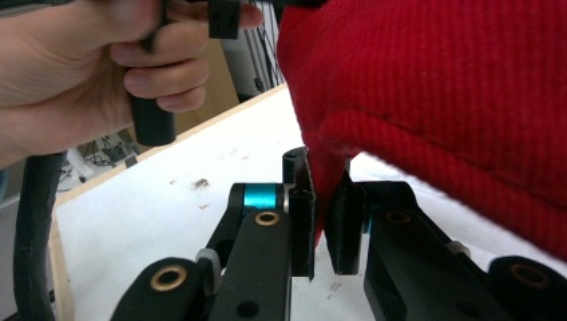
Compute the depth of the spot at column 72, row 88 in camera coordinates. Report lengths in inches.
5.9
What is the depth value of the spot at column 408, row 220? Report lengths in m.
0.071
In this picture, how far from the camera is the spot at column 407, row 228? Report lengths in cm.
6.9
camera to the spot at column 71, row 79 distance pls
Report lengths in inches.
5.5
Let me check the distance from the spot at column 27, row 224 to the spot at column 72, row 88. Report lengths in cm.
11.0
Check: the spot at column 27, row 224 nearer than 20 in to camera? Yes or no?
yes
